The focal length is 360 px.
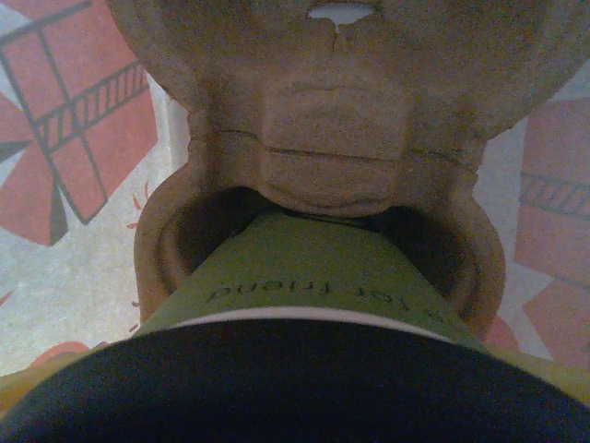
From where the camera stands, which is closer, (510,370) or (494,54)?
(510,370)

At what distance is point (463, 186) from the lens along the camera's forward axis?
0.086 m

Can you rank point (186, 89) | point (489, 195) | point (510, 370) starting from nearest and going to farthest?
point (510, 370) < point (186, 89) < point (489, 195)

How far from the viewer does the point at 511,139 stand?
119mm

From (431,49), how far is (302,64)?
34mm

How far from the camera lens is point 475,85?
0.272ft

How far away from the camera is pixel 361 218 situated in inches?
3.76

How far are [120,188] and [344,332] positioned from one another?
4.80 inches

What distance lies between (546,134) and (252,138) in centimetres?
9.8

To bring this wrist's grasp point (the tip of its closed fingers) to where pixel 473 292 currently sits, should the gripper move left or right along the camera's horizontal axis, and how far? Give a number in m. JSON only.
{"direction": "right", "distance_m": 0.048}

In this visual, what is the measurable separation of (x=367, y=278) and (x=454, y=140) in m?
0.044

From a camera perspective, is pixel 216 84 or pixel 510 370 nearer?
pixel 510 370

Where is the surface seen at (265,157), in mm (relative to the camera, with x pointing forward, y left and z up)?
(86, 6, 16)

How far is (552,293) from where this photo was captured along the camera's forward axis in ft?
0.463

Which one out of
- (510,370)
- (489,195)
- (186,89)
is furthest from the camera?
(489,195)

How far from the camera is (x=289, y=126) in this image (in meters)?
0.083

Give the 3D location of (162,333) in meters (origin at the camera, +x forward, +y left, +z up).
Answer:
(0.050, 0.018, -0.015)

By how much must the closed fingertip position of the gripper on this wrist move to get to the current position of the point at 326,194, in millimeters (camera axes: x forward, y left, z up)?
(-4, -7, 42)

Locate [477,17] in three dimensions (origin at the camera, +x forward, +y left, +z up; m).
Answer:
(0.085, -0.045, 0.049)

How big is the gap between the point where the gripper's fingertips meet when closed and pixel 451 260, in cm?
5.0

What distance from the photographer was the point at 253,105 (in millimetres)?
83

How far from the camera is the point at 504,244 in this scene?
0.135m

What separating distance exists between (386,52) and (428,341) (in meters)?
0.069

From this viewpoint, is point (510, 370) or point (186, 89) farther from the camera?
point (186, 89)

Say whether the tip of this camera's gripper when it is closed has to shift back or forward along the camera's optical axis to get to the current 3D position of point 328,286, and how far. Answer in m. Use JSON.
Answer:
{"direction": "back", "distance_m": 0.034}

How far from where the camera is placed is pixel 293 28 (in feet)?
0.281
